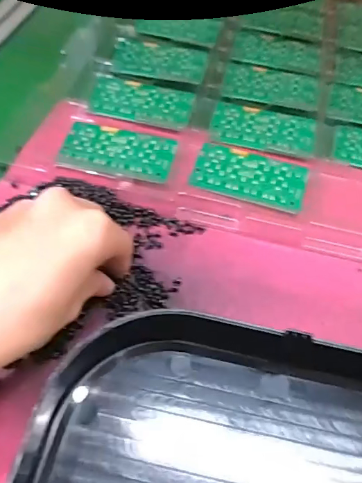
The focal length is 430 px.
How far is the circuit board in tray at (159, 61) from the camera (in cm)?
44.6
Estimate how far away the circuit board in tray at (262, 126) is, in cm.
40.1
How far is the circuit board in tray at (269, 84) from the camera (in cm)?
44.4
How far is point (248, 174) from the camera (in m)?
0.355
